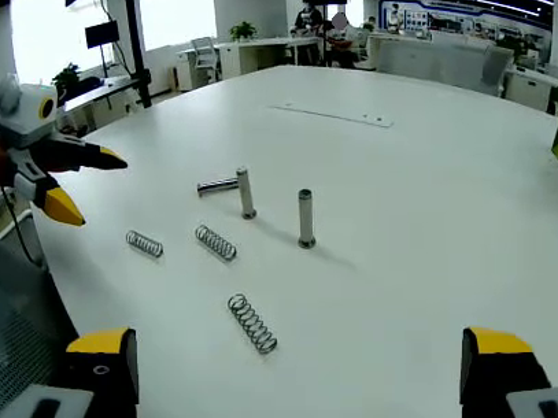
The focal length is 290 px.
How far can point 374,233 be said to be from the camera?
0.279 m

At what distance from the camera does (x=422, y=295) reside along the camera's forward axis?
8.29 inches

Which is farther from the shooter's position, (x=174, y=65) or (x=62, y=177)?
(x=174, y=65)

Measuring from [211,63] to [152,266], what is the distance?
4265 millimetres

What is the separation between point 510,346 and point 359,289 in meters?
0.158

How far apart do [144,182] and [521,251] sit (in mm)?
508

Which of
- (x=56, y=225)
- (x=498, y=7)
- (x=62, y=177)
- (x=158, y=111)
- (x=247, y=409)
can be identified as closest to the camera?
(x=247, y=409)

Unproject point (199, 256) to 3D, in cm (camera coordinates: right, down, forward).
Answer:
(-7.8, 4.7, 27.5)

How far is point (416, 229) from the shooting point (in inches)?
10.91

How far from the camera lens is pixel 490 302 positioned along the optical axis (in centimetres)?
18.9

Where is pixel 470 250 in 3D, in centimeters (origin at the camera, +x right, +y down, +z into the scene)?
(19.0, 4.3, 24.1)

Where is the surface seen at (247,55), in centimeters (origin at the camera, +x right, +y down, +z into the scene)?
(-46.0, -207.2, 352.0)

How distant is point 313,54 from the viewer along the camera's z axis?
12.316ft

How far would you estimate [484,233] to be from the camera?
10.06 inches

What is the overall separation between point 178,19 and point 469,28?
603.1 cm

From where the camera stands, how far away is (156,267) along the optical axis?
0.871 feet

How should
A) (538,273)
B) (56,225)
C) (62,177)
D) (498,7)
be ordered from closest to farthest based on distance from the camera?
(538,273)
(56,225)
(62,177)
(498,7)

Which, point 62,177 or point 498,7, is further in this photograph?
point 498,7

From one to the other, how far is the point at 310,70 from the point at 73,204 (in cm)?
110.1

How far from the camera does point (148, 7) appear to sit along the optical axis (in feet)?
11.498

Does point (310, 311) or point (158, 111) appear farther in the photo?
point (158, 111)

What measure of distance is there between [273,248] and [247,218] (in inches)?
2.32

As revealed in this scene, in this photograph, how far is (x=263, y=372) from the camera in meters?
0.176
